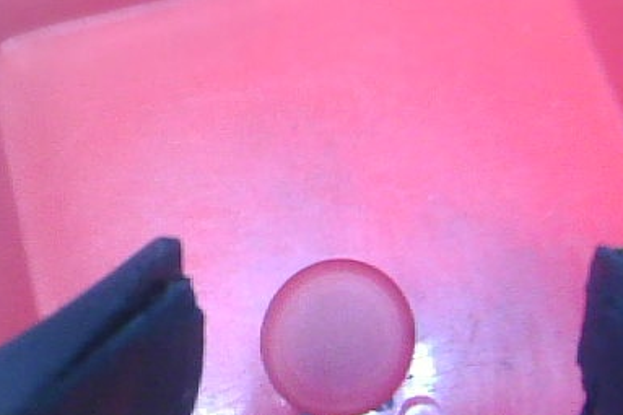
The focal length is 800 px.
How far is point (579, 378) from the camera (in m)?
0.267
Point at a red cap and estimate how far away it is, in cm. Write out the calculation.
Pixel: (337, 336)
Opposite edges: (308, 266), (368, 413)
Span in the image = sqrt((368 - 308)**2 + (413 - 266)**2) = 159 px
Real span ~ 3.7 cm
Depth = focal length * real span / span in the image = 800 * 3.7 / 159 = 18.6 cm
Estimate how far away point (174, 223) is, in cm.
27.1
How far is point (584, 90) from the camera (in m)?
0.305
